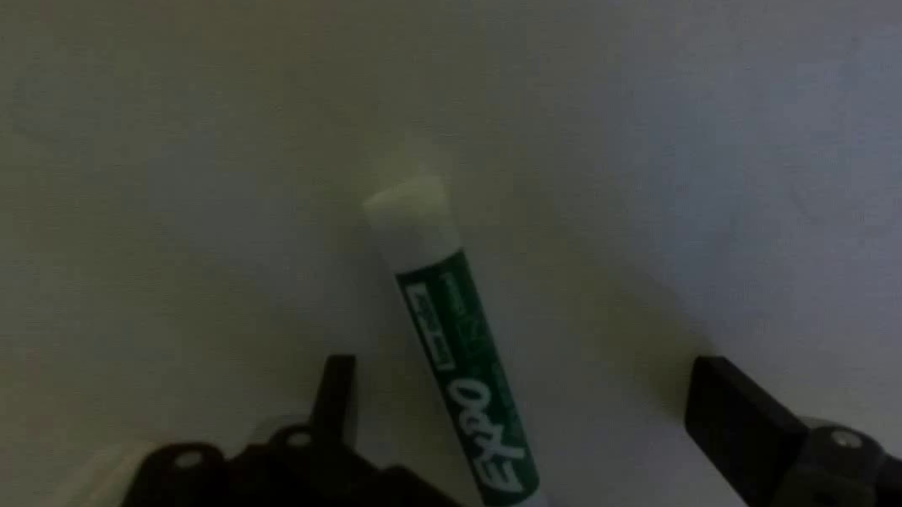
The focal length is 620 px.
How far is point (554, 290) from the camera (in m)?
0.153
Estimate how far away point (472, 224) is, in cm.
14.9
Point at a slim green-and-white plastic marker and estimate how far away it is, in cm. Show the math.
Location: (410, 220)
Edges: (428, 362), (493, 340)
Span in pixels = √((493 − 428)² + (362 − 340)²) = 69 px
Actual span ≈ 1.6 cm
Distance from the camera = focal length × actual span ÷ span in pixels = 620 × 1.6 ÷ 69 = 14.4 cm
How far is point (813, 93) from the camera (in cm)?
13.9
